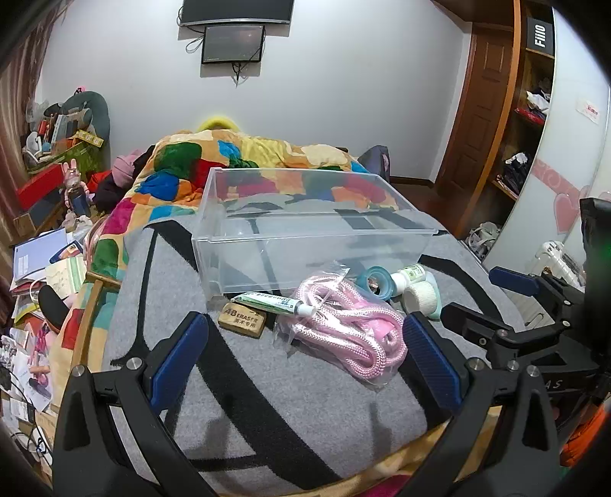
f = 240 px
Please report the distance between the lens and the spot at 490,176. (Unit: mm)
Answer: The spot at 490,176 sits about 1071 mm away.
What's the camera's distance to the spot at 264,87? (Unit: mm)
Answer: It's 1362 mm away.
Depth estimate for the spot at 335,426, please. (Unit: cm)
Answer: 13.9 cm or so.
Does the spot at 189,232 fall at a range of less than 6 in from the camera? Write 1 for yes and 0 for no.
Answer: 0
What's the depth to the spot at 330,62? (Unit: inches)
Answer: I'd say 52.4 in.
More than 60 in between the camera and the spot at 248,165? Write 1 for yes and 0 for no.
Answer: 0
